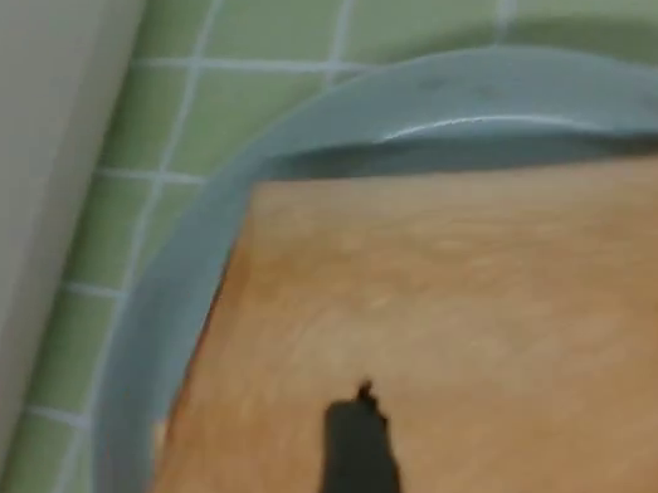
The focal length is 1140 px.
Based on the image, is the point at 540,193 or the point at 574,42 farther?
the point at 574,42

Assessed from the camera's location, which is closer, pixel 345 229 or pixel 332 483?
pixel 332 483

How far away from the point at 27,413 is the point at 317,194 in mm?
122

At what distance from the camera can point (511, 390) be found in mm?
238

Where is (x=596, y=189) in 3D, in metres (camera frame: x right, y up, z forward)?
(0.055, 0.012, 0.247)

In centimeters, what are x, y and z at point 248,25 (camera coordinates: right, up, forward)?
(-2.5, 6.9, 35.1)

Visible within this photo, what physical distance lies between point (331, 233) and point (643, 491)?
0.09 metres

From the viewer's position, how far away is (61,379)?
337 millimetres

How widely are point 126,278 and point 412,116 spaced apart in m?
0.10

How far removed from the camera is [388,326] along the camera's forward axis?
10.00 inches

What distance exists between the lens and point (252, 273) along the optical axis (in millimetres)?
277

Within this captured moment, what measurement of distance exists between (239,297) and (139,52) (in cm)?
12.5

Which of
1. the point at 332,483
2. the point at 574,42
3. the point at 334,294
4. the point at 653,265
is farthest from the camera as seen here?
the point at 574,42

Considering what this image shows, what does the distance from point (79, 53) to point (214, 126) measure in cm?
4.6

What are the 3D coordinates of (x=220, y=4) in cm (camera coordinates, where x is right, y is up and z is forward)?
(-3.4, 7.7, 35.9)

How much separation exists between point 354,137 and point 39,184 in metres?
0.09

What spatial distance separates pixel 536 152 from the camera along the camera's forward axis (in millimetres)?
293

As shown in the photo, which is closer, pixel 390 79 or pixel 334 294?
pixel 334 294

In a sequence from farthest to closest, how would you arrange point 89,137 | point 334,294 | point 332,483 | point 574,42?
point 89,137, point 574,42, point 334,294, point 332,483

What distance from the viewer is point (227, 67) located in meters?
0.35

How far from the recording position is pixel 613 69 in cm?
28.6

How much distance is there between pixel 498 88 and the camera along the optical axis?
300 mm

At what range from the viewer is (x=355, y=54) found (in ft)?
1.09
